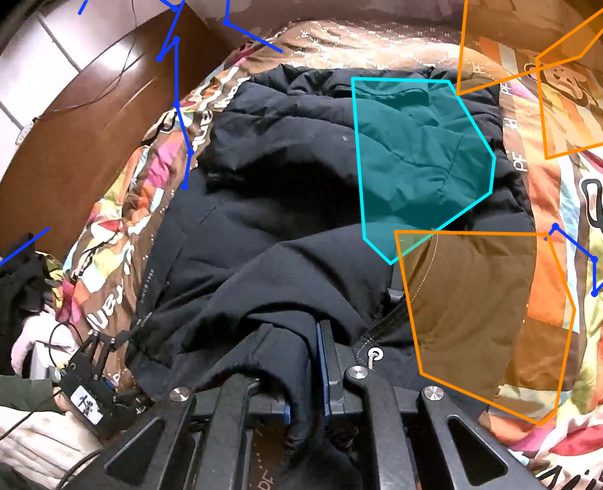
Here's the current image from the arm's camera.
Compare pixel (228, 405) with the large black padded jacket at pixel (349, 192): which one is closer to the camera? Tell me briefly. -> Pixel (228, 405), by the look of it.
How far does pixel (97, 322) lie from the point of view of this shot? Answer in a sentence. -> I'd say 390 mm.
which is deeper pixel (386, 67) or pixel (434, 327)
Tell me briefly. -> Pixel (386, 67), by depth.
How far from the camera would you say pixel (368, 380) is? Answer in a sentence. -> I'd estimate 69 mm.
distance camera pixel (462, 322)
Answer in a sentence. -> The depth is 154 mm.
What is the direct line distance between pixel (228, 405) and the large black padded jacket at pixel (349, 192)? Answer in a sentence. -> That's roughly 244 mm.
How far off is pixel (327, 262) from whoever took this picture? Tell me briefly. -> Roughly 148 mm from the viewpoint.
